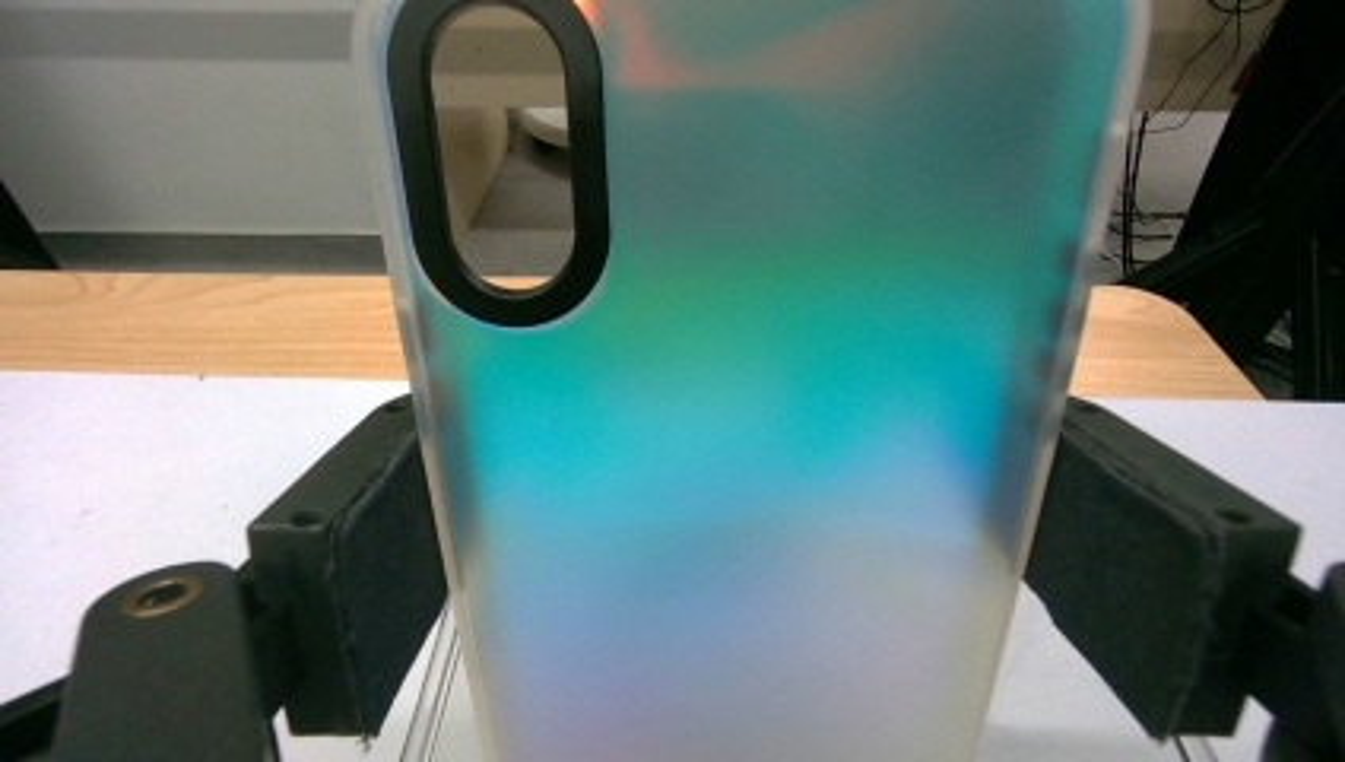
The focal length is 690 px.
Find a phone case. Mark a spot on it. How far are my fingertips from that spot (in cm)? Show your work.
Where the fingertips would meet: pixel (725, 420), depth ≈ 11.2 cm
Phone case: pixel (747, 395), depth ≈ 7.0 cm
Forward = object depth − fingertip depth = 7.0 − 11.2 = -4.2 cm
Right of the fingertips ≈ -0.1 cm
Down from the fingertips ≈ -0.5 cm
Distance = √(forward² + right² + down²) = √((-4.2)² + (-0.1)² + (-0.5)²) = 4.2 cm
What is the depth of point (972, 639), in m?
0.084
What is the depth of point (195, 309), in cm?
31.6
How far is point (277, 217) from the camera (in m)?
1.374
